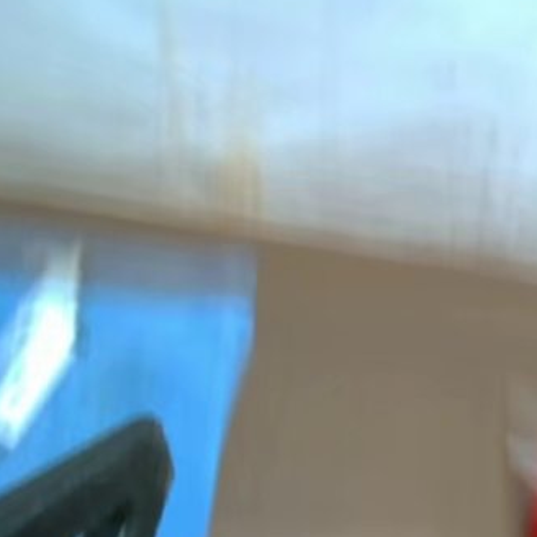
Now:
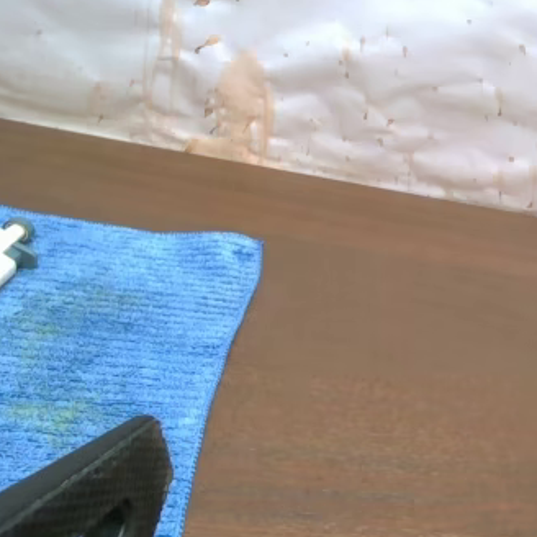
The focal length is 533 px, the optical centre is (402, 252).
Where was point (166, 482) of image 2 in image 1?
on the gripper
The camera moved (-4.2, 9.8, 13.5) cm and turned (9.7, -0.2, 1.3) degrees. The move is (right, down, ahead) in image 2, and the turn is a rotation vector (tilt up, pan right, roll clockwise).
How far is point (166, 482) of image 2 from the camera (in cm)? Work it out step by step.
Match in image 1: it moves with the camera, so can't triangulate
Depth by eye ≈ 10.1 cm
